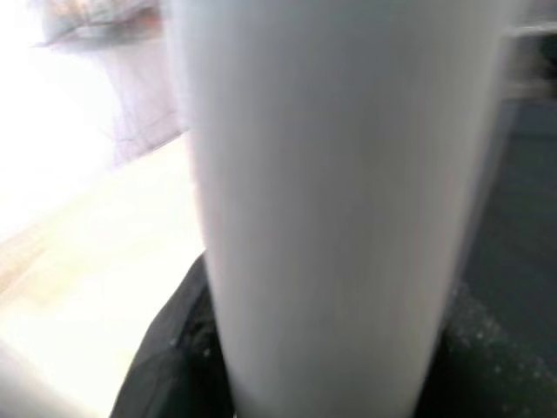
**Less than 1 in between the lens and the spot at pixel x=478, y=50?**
nope

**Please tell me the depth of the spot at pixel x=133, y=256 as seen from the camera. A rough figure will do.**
12 in

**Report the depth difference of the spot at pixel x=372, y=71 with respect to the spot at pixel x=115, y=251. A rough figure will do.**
-10 in

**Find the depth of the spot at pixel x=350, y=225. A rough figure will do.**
2 in

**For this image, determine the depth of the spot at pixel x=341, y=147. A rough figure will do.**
2 in

